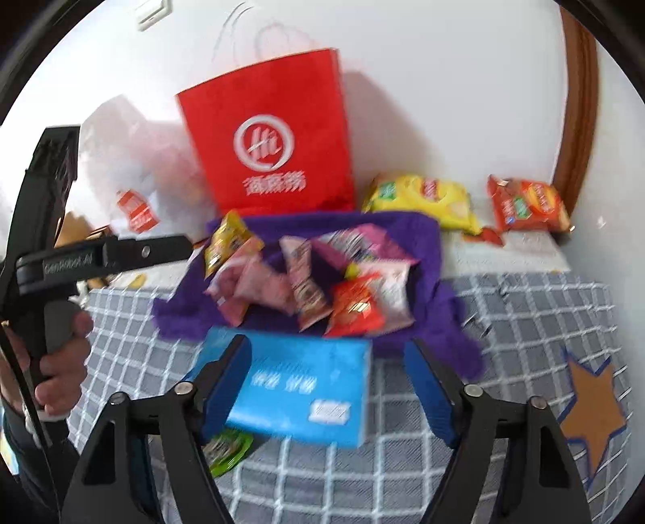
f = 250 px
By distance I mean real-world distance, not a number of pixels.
[request] What is the Euclidean distance between point <172, 244> and point <365, 386>? No need to be exact.
[reply] 17 cm
[request] Depth of point <172, 244> from the viewer? No need to be exact.
[reply] 14 cm
[request] Camera distance of point <201, 304>? No need to be exact.
[reply] 30 cm
[request] How far from the camera would you say point <350, 140> is? No need to be exact.
[reply] 39 cm
[request] Point <391, 170> or point <257, 152>: which one is farther away from the camera?
[reply] Point <391, 170>
